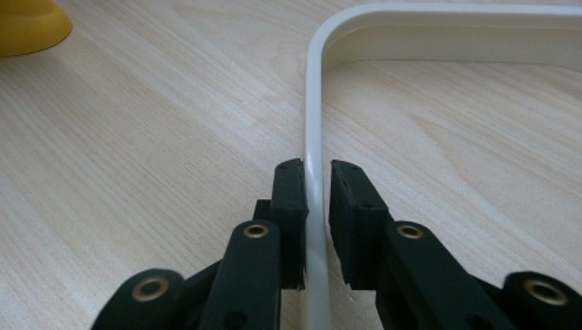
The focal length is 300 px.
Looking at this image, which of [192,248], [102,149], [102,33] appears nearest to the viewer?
[192,248]

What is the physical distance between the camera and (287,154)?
13.6 cm

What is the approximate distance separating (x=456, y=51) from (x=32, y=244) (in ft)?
0.705

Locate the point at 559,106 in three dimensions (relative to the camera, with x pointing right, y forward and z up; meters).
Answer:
(0.137, 0.151, 0.030)

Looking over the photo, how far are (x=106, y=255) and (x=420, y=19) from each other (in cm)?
16.2

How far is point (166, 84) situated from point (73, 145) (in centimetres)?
5.2

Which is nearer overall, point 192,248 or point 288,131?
point 192,248

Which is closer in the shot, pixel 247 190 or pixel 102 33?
pixel 247 190

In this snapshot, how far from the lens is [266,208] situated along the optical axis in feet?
0.281

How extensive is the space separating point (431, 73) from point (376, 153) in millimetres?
63

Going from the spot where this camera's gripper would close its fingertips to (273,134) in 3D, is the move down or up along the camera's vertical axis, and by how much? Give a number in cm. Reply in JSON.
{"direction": "up", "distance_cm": 2.1}

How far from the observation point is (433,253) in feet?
0.198

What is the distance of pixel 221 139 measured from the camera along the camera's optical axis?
13.9 centimetres

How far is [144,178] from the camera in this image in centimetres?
12.9

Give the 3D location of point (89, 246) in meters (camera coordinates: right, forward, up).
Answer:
(-0.077, 0.114, -0.032)

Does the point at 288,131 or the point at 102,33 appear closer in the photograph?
the point at 288,131

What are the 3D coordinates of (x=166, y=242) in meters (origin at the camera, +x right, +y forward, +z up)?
(-0.048, 0.115, -0.030)

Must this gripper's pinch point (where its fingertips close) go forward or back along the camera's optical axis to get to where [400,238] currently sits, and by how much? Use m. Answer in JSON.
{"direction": "back", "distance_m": 0.047}

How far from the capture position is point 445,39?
0.483 ft

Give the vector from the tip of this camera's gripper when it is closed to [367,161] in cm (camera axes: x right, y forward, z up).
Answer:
(2.6, 2.2, 0.8)

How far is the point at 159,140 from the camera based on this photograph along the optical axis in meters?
0.138

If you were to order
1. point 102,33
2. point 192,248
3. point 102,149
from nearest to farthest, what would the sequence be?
point 192,248
point 102,149
point 102,33

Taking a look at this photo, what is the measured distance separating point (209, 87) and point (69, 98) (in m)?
0.071

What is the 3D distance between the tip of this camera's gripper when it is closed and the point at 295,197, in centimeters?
3.7

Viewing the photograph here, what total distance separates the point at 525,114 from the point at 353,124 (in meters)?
0.088

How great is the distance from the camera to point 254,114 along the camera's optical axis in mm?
146

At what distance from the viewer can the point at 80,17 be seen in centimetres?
18.2
